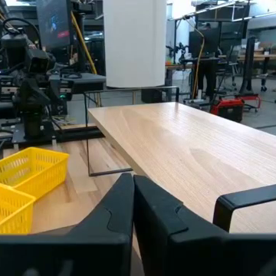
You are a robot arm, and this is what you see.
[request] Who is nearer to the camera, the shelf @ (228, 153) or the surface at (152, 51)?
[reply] That would be the shelf @ (228, 153).
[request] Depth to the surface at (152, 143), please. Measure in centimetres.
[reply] Roughly 32.1 centimetres.
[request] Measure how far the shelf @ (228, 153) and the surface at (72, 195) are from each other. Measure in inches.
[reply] About 11.8 inches apart.
